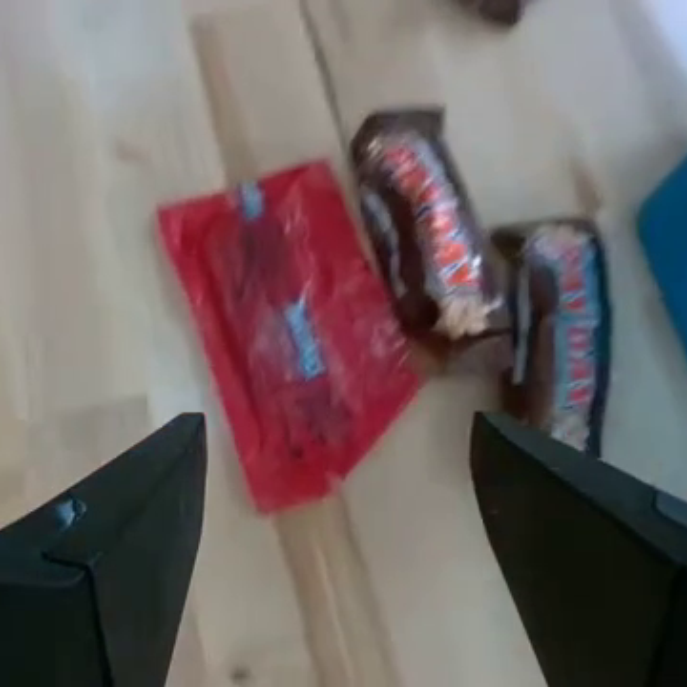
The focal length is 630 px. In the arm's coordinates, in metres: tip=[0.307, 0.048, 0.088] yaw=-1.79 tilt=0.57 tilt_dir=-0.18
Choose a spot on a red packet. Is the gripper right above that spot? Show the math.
Red packet: at (319, 382)
Going straight down, the gripper lands at: (338, 458)
Gap right in the image ≈ -0.005 m
Gap up in the image ≈ 0.024 m
Image right, in the arm's axes = (cos(yaw), sin(yaw)) = (cos(-1.79), sin(-1.79)) = (-0.217, -0.976)
Image up, in the arm's axes = (-sin(yaw), cos(yaw)) = (0.976, -0.217)
Move = gap right × image right + gap up × image up = -0.005 × (-0.217, -0.976) + 0.024 × (0.976, -0.217) = (0.025, 0.000) m
New position = tip + move = (0.307, 0.048) + (0.025, 0.000) = (0.332, 0.048) m
Distance to move = √(0.025² + 0.000²) = 0.025 m
Lined up (within 0.02 m)? 0.025 ≥ 0.02, so no
